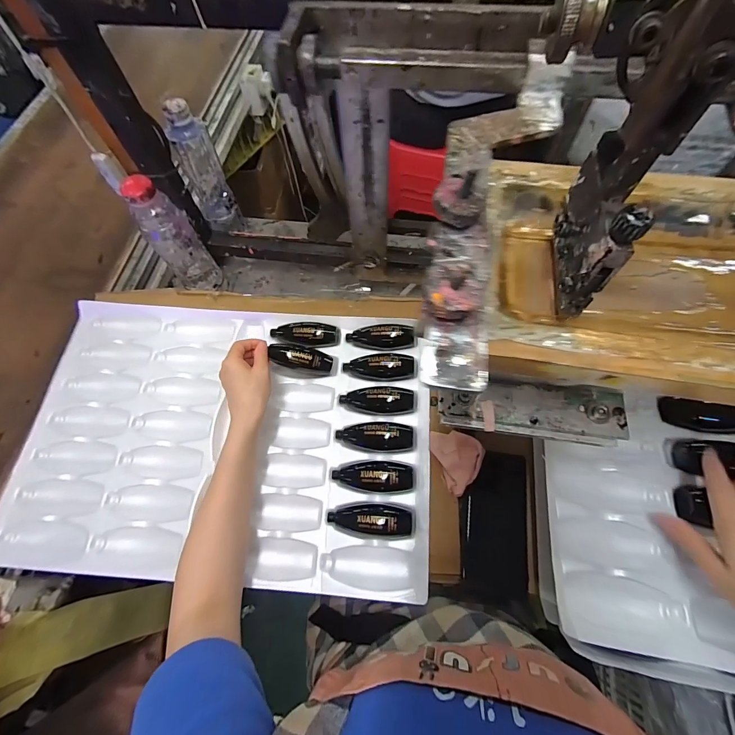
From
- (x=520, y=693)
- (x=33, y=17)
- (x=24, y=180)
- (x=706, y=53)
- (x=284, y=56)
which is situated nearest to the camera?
(x=706, y=53)

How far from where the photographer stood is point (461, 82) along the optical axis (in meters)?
0.283

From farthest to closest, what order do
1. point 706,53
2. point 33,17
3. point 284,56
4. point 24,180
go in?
point 24,180
point 33,17
point 284,56
point 706,53

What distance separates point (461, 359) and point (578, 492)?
0.289 m

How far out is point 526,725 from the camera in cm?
22.1

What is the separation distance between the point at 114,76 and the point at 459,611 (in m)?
0.674

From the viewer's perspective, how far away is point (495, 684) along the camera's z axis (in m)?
0.237

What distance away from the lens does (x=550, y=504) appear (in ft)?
1.208

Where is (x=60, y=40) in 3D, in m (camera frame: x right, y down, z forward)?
(-0.301, -0.321, 0.348)

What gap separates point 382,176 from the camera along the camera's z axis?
42.0cm

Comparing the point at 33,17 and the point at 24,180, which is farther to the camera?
the point at 24,180

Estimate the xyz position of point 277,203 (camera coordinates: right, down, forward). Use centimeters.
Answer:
(-34.5, -62.9, 135.6)

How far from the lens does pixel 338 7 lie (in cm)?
29.0

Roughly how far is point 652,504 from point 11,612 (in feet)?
2.645

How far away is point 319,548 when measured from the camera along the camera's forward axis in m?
0.432

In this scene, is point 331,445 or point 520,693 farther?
point 331,445

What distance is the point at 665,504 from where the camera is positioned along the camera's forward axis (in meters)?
0.365

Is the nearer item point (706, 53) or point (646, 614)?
point (706, 53)

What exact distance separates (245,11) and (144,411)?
1.544 feet

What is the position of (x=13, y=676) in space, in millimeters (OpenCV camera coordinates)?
(-504, 440, 504)

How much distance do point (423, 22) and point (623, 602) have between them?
0.547 meters

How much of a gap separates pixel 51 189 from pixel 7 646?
903 millimetres

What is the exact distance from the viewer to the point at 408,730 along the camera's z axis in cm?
22.1
